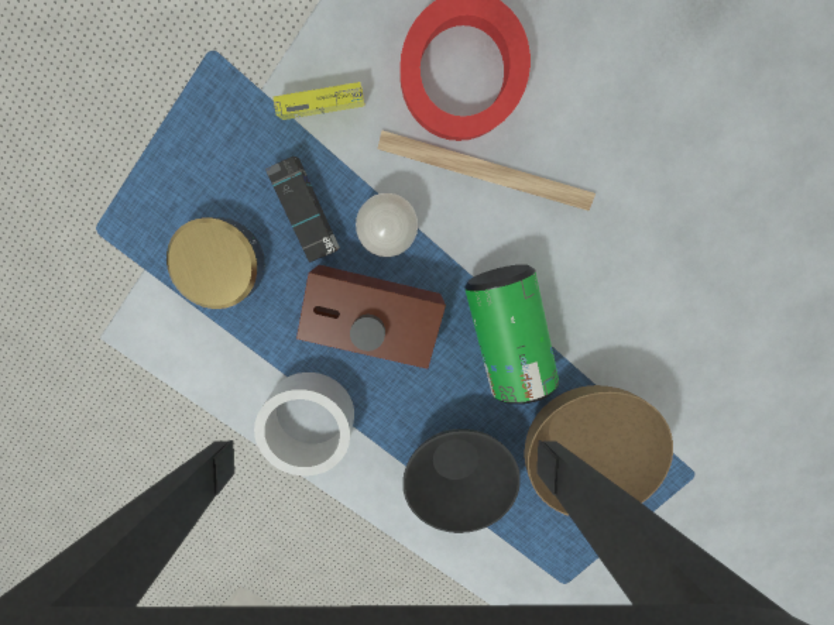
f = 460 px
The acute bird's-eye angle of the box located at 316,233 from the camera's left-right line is 68°.
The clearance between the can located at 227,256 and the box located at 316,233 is 1.6 inches.
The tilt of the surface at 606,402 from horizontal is 38°.
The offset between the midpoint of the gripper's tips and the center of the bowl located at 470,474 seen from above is 8.2 inches.
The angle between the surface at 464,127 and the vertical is 90°.
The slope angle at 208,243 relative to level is 0°.
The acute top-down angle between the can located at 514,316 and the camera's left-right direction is 74°.
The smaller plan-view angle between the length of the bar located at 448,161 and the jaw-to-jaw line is 15°.
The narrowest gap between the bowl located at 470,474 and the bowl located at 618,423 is 0.3 inches.
